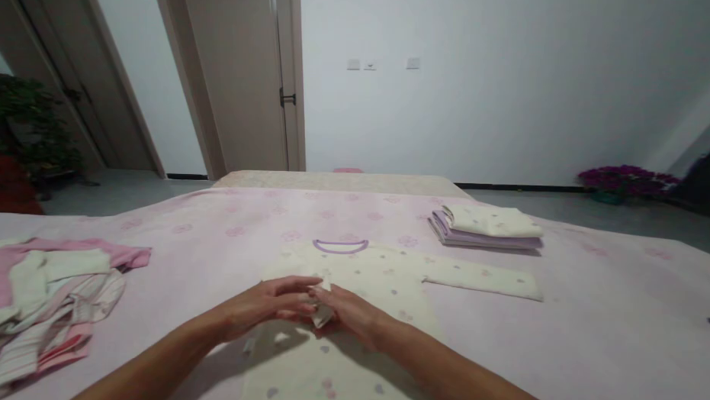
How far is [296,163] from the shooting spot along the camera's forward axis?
2.149m

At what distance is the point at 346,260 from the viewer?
1.742ft

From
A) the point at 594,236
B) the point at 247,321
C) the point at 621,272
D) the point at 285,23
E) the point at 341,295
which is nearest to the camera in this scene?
the point at 247,321

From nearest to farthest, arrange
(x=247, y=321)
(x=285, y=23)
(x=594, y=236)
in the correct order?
(x=247, y=321)
(x=594, y=236)
(x=285, y=23)

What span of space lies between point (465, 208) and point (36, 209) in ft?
8.026

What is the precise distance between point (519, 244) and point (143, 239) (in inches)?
35.66

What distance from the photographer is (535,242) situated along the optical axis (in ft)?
1.999

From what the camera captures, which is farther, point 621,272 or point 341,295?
point 621,272

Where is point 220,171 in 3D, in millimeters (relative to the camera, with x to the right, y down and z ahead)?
(-1278, -355, 2113)

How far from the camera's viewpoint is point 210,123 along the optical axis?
5.903ft

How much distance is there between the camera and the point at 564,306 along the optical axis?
48.0 centimetres

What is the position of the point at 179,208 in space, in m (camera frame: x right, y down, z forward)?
(-0.558, 0.036, 0.701)

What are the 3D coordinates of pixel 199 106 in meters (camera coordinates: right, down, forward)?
(-1.210, -0.963, 1.677)

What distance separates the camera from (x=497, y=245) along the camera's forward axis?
0.603 metres

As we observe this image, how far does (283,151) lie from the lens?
211.0 cm

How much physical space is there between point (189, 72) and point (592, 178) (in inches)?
134.20

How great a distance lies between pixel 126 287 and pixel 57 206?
1792 millimetres

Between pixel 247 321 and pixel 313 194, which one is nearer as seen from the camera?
pixel 247 321

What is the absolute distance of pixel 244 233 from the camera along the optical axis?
59.6cm

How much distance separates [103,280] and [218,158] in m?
1.923

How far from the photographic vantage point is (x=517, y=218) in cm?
63.5

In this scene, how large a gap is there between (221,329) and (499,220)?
0.629 meters

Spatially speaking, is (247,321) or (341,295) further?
(341,295)
